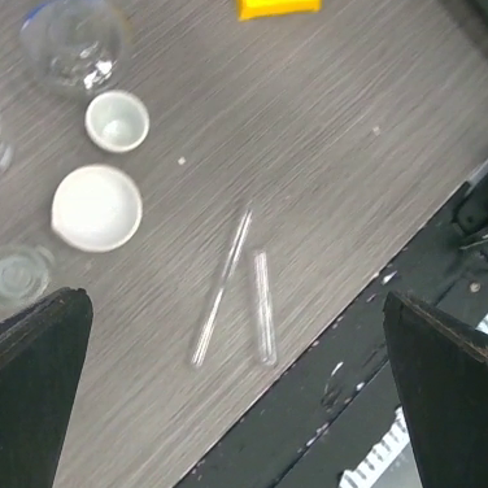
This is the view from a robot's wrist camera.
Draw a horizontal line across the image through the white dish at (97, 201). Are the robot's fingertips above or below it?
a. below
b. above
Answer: a. below
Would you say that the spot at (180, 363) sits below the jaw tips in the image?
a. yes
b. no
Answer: a. yes
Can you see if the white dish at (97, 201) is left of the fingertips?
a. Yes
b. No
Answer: a. Yes
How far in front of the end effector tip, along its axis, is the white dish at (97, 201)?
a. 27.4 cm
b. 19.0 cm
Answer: b. 19.0 cm
